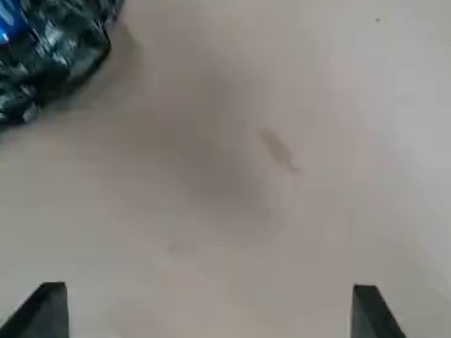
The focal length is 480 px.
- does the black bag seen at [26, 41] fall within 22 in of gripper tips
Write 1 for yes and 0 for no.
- 1
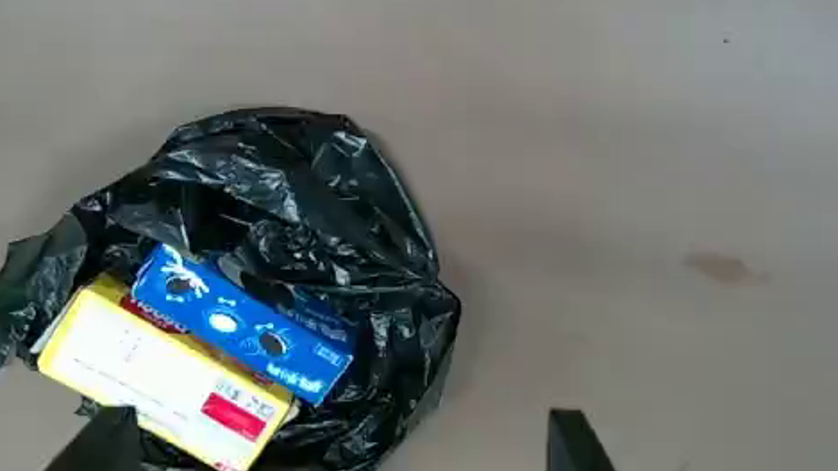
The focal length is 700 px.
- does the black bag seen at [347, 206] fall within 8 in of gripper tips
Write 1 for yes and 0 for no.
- 0
